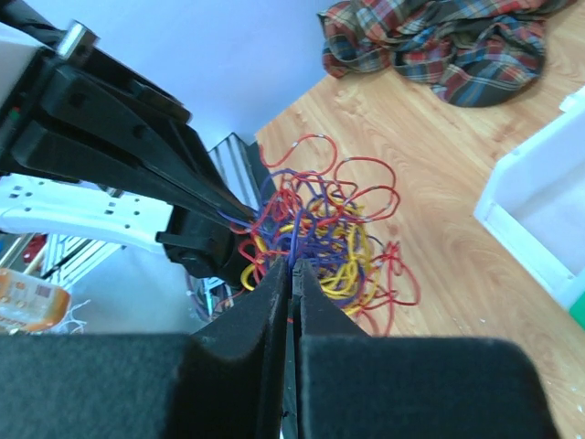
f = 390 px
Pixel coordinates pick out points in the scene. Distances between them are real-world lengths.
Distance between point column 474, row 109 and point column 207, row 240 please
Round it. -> roughly 36 cm
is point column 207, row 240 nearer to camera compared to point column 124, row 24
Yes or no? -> yes
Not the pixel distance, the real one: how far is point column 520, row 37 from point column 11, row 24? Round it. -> roughly 49 cm
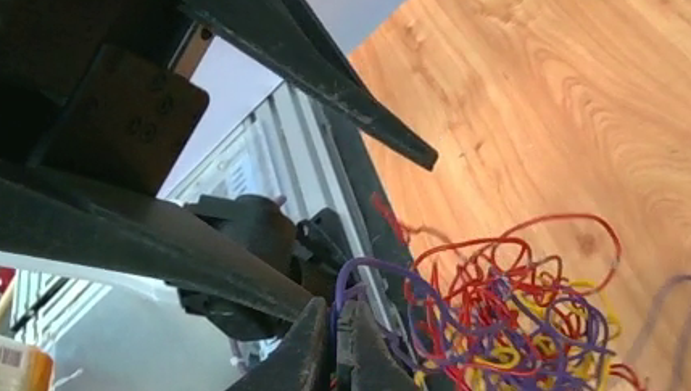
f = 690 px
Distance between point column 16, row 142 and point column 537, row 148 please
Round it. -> roughly 38 cm
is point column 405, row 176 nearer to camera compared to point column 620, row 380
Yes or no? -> no
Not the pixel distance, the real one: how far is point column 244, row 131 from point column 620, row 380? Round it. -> roughly 52 cm
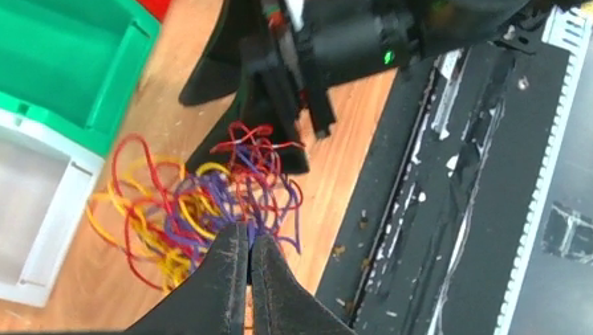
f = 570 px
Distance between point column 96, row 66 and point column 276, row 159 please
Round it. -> roughly 22 cm
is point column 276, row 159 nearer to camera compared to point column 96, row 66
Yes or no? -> yes
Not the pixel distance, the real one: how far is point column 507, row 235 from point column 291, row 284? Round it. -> roughly 46 cm
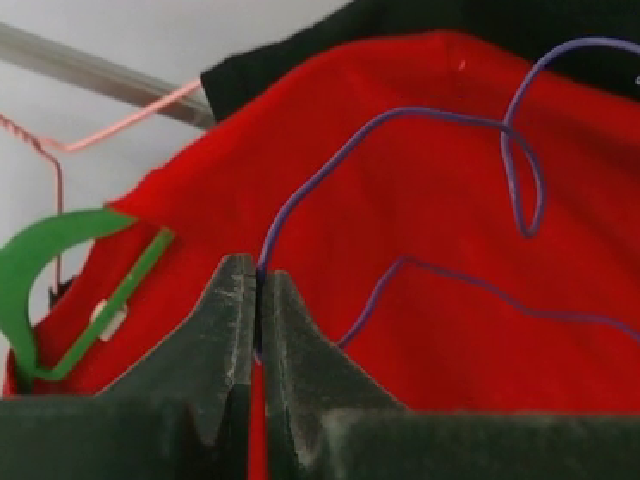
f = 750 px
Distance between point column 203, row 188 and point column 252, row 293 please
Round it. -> roughly 23 cm
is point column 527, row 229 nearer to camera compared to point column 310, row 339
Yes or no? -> no
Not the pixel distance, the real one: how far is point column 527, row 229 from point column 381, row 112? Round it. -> roughly 10 cm
